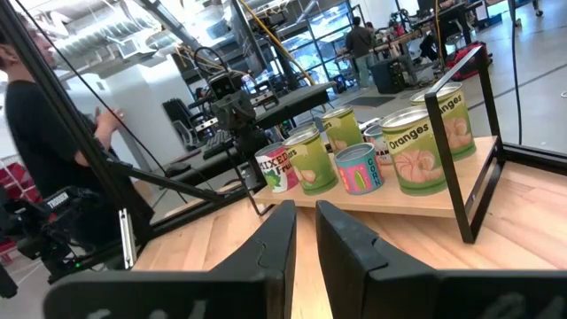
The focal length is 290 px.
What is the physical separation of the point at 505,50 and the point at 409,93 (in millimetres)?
1643

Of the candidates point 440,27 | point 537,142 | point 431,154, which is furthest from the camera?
point 440,27

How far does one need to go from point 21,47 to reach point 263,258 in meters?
0.788

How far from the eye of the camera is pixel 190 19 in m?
4.606

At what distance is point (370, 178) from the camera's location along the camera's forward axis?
0.426 m

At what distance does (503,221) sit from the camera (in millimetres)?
336

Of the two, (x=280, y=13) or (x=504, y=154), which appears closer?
(x=504, y=154)

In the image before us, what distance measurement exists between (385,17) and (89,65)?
5012 millimetres

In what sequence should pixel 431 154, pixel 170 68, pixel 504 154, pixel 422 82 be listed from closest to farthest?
pixel 431 154, pixel 504 154, pixel 422 82, pixel 170 68

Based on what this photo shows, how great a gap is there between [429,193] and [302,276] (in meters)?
0.199

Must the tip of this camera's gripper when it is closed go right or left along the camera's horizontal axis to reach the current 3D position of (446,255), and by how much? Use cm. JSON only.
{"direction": "right", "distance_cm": 17.6}

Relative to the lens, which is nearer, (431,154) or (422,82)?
(431,154)

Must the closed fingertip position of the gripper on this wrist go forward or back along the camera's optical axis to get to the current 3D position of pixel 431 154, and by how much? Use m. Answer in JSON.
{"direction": "forward", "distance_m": 0.241}

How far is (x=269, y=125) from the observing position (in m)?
1.094

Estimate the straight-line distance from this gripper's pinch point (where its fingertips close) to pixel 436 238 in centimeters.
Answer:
31.3

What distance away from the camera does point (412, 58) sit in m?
4.751

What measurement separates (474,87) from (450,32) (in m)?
1.123

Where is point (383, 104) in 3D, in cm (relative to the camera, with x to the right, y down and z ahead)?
(157.1, -88.6, 443.4)

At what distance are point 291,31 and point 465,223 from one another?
5089 mm

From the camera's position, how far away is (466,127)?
401mm

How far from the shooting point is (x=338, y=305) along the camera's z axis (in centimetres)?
8.1

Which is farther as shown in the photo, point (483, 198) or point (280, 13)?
point (280, 13)

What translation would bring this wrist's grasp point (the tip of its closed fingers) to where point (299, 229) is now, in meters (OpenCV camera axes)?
(0.021, 0.100, 0.398)

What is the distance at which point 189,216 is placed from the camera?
0.770 m

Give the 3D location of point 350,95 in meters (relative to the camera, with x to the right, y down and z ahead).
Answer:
(1.249, -1.197, 5.201)

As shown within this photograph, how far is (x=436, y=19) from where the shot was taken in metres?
4.053

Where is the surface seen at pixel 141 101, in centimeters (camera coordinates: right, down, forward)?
(-240.6, -103.7, 494.9)
